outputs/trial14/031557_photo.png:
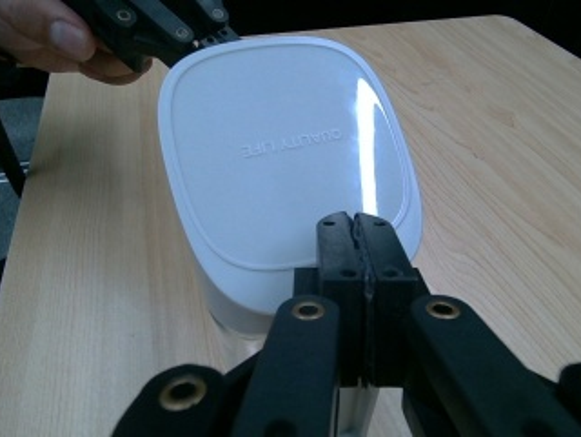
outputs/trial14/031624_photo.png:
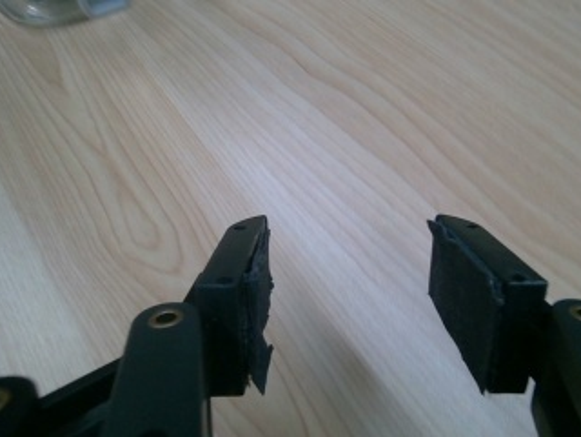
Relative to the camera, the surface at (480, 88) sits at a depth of 211 millimetres.
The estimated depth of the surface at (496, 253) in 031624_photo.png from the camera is 75 millimetres.
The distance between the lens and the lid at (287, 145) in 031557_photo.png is 145 millimetres.
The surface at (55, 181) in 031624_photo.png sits 168 millimetres from the camera.
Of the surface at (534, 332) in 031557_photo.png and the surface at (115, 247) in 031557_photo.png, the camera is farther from the surface at (115, 247) in 031557_photo.png.
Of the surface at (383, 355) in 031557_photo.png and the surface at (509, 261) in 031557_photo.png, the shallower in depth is the surface at (383, 355) in 031557_photo.png.
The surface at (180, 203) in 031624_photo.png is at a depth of 165 millimetres.
